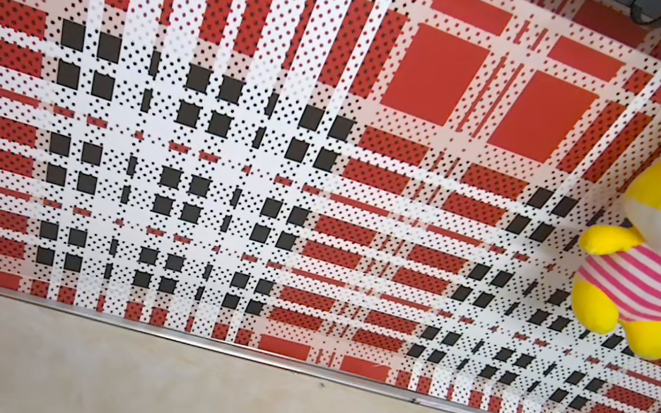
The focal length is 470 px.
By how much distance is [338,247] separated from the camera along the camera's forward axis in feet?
1.78

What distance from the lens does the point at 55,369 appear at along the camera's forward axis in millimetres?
409

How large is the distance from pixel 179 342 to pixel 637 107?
0.50 meters

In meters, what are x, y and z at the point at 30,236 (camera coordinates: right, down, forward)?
(-0.324, 0.030, 0.458)

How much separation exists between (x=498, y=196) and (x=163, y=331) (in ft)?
1.28

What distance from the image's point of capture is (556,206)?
22.11 inches

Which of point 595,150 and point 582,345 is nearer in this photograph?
point 595,150

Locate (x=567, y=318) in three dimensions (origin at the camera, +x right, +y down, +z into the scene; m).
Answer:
(0.282, 0.133, 0.662)

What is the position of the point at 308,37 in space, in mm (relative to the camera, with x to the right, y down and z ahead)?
(-22, -133, 414)

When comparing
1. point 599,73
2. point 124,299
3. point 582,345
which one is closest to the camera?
point 599,73

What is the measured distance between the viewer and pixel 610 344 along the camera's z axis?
696 mm

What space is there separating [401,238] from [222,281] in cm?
20.6

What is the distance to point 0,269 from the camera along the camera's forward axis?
46.9cm

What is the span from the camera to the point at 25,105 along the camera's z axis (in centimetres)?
39.0

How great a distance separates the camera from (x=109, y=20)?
0.37 meters

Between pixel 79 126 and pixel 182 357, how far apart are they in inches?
10.04

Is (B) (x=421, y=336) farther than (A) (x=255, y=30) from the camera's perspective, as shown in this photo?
Yes

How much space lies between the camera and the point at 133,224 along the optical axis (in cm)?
47.9

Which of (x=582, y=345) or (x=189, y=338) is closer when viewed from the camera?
(x=189, y=338)

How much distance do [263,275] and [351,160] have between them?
164mm

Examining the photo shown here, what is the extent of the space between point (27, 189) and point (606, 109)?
55.9cm

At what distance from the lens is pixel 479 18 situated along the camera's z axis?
0.44 meters

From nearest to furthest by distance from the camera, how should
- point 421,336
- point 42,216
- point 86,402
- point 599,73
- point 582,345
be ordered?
point 86,402 < point 42,216 < point 599,73 < point 421,336 < point 582,345
